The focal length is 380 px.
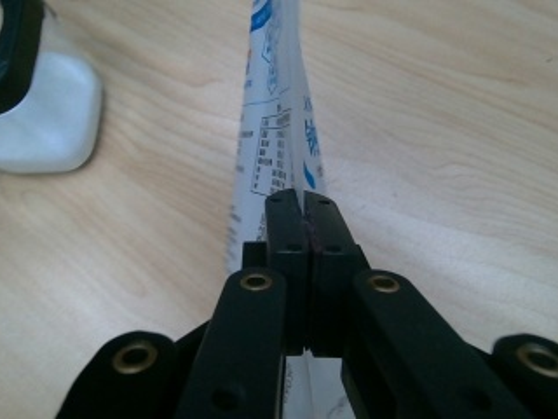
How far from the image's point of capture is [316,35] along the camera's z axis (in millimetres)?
250

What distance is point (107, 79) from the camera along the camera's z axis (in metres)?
0.25

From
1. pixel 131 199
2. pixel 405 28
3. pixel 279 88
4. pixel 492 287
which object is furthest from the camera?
pixel 405 28

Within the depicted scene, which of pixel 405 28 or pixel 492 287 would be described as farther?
pixel 405 28

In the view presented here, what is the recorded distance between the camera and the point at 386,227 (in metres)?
0.21

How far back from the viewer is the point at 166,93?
0.795 feet

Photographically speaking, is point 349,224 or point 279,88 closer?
point 279,88

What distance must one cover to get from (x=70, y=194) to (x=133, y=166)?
0.135 ft

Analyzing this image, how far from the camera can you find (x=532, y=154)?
8.58 inches

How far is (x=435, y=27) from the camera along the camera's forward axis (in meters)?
0.25

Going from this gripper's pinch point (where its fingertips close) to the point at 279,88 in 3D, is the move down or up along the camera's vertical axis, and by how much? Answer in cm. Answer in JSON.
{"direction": "up", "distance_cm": 4.8}

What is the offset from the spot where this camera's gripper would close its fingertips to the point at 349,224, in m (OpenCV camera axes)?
(0.034, 0.002, 0.098)

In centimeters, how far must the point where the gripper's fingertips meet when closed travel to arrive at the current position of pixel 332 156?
12.0

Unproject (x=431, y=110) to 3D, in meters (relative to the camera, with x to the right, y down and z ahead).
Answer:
(0.091, -0.059, 0.229)

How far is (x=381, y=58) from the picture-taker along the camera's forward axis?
242 mm

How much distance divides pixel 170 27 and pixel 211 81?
56 mm

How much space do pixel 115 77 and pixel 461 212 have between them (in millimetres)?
230

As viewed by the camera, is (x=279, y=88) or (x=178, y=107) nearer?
(x=279, y=88)

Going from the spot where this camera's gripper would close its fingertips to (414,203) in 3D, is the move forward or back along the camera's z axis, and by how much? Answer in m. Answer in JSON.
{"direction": "forward", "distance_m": 0.100}

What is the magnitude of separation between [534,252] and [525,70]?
0.11 metres

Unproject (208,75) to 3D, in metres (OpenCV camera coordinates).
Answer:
(-0.046, -0.087, 0.245)

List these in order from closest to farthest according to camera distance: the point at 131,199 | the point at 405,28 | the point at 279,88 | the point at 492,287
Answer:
the point at 279,88, the point at 492,287, the point at 131,199, the point at 405,28

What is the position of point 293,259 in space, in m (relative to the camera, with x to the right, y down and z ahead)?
(0.003, 0.010, 0.080)

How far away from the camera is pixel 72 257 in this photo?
0.21 metres

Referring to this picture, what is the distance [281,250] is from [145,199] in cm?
16.2

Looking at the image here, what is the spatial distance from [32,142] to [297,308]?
0.642 feet

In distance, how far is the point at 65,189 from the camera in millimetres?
225
